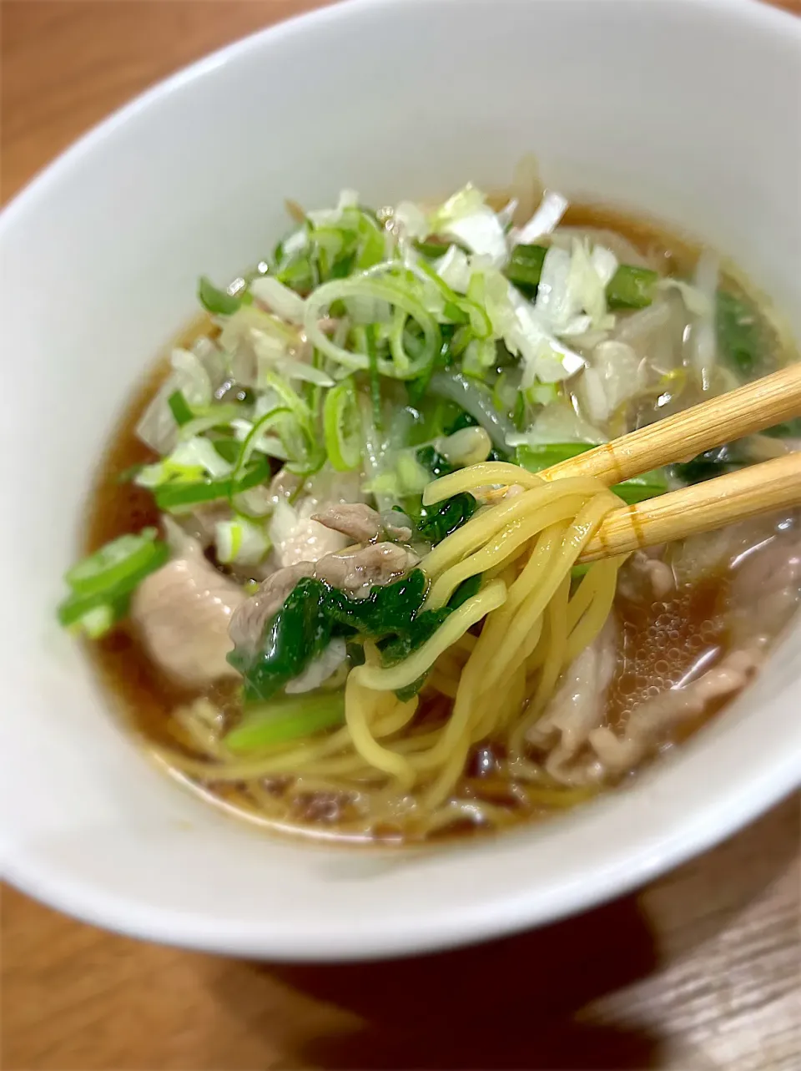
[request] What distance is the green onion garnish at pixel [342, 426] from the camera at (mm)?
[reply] 261 mm.
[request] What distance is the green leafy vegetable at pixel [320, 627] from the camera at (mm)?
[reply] 215 mm.
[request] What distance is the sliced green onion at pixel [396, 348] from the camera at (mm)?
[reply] 258 mm.
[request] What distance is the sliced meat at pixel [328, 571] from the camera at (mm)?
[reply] 214 mm.
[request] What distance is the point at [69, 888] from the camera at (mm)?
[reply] 194 mm.
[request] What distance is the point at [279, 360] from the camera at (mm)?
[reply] 272 mm.
